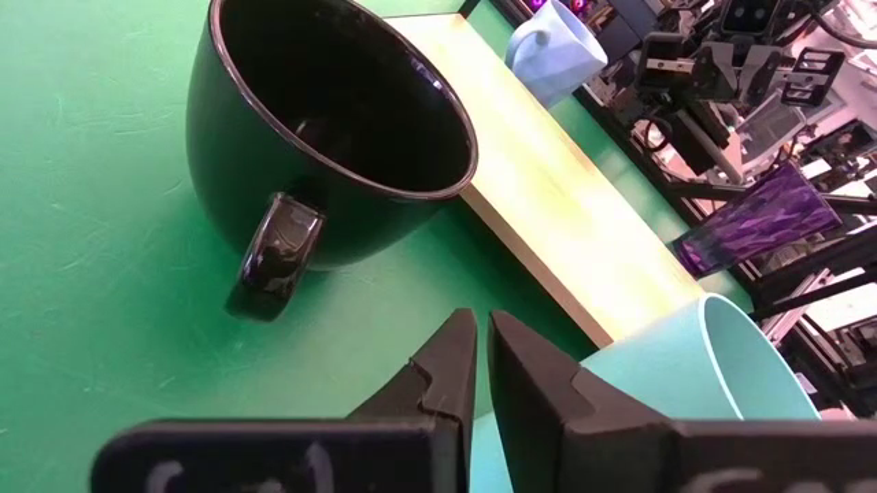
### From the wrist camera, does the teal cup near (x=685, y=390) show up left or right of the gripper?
right

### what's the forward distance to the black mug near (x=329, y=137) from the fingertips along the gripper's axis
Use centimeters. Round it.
about 13 centimeters

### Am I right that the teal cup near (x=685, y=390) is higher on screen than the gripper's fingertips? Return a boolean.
false

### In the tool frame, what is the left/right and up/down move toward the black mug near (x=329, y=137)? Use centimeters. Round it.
left by 7 centimeters, up by 3 centimeters

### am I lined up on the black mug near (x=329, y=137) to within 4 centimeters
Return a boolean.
false

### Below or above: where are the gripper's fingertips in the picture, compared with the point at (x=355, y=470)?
above

